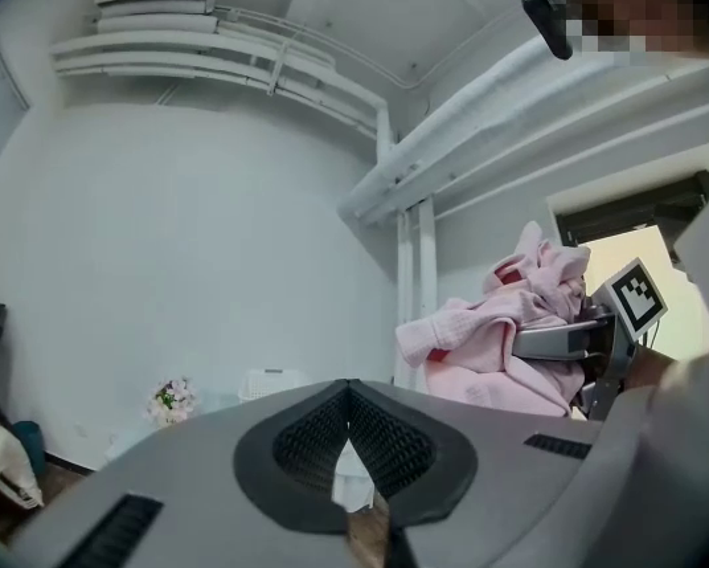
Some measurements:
> Distance, the surface at (270, 182) to the surface at (426, 248)? Use a full sentence.
distance from the surface at (270, 182) to the surface at (426, 248) is roughly 1.030 metres
> Depth comparison between the surface at (462, 203) and the surface at (384, 289): which is farther? Use a full sentence.
As for the surface at (462, 203) and the surface at (384, 289), the farther away is the surface at (384, 289).
> is the camera less than 0.68 metres away from the surface at (300, 97)
No.
> Identify whichever of the surface at (426, 248) and the surface at (337, 302) lies farther from the camera. Use a full sentence.
Comparing how far the surface at (426, 248) and the surface at (337, 302) are from the camera, the farther is the surface at (337, 302).
> Estimate the distance from the camera to the surface at (314, 273). Use a full sentence.
Along the camera's viewing axis, the surface at (314, 273) is 1.207 metres out.
> At what distance from the camera does the surface at (270, 182) appear? Use a full sentence.
The distance between the lens and the surface at (270, 182) is 1.122 metres.
